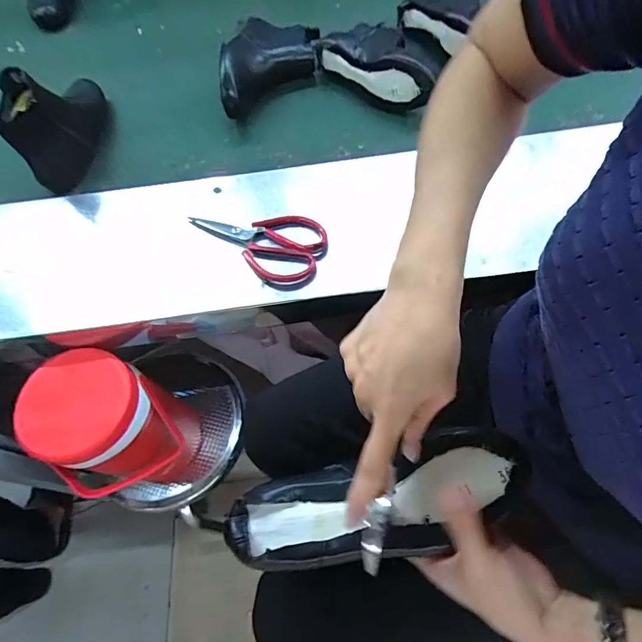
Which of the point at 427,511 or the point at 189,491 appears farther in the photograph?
the point at 189,491

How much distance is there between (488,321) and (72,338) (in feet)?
1.782

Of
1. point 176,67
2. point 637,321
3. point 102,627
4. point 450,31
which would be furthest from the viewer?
point 102,627

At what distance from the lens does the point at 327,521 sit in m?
0.323

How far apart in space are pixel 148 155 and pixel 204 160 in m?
0.096

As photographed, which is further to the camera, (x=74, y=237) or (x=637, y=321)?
(x=74, y=237)

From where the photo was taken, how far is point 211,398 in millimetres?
824

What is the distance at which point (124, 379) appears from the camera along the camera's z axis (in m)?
0.583

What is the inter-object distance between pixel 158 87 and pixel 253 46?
296mm

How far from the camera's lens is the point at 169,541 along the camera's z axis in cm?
121.3

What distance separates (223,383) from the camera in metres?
0.835

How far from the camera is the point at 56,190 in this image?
695 millimetres

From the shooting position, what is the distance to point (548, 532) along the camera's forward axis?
0.374 meters

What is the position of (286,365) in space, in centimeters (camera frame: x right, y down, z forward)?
(-6.8, 9.5, 91.7)

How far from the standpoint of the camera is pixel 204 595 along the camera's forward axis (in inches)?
44.49

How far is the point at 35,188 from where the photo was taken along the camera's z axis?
0.714m

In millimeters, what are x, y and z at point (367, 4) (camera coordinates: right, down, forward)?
(109, -714, 996)

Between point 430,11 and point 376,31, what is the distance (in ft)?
0.323

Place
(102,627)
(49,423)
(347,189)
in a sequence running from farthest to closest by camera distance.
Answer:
(102,627)
(347,189)
(49,423)

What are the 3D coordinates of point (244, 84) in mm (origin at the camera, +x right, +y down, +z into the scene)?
(-123, -392, 751)

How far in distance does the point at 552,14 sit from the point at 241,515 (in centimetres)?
38.0

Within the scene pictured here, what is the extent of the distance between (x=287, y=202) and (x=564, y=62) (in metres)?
0.447

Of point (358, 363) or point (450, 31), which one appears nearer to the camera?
point (358, 363)
